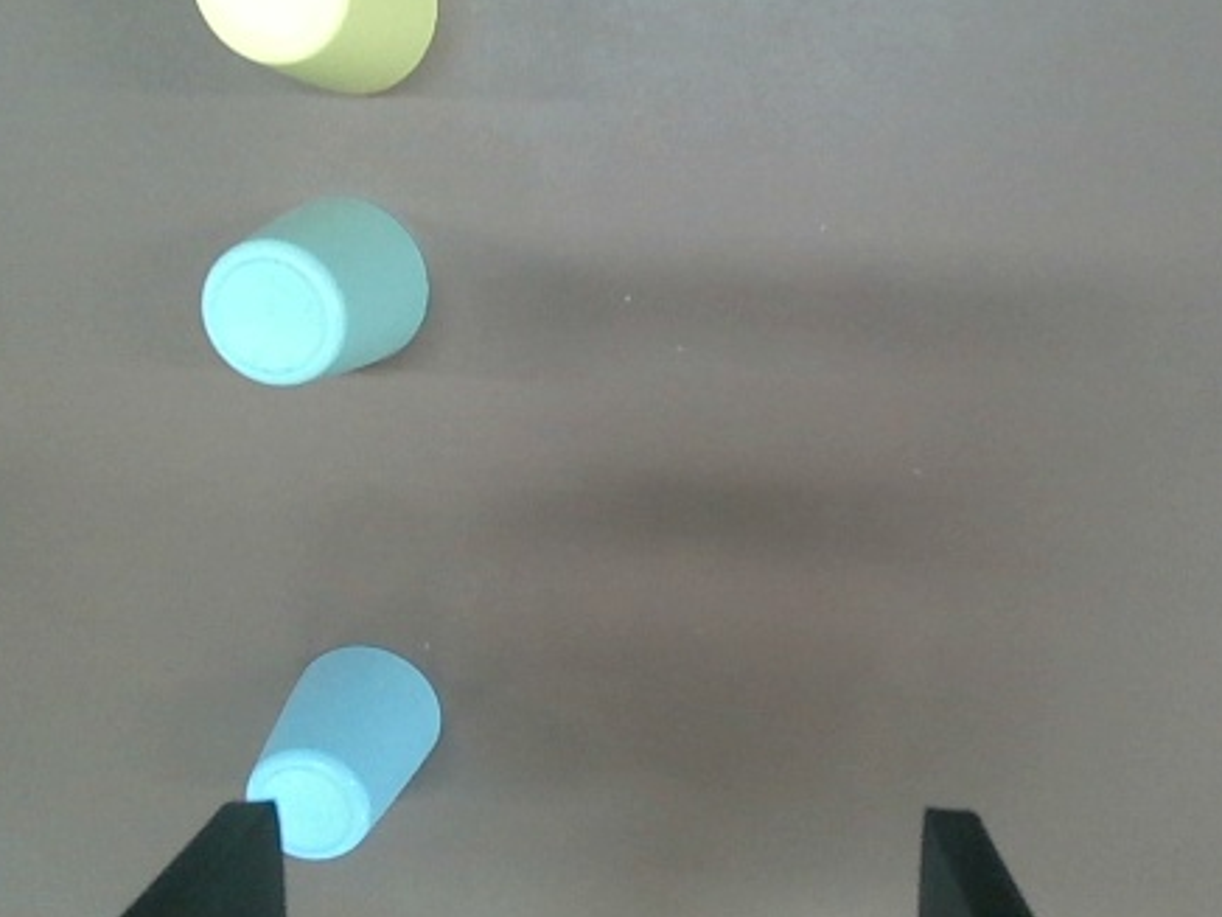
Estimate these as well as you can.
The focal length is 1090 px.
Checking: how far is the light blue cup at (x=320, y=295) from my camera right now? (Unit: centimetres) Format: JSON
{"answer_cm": 40.4}
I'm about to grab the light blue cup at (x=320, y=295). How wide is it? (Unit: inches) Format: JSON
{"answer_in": 2.6}
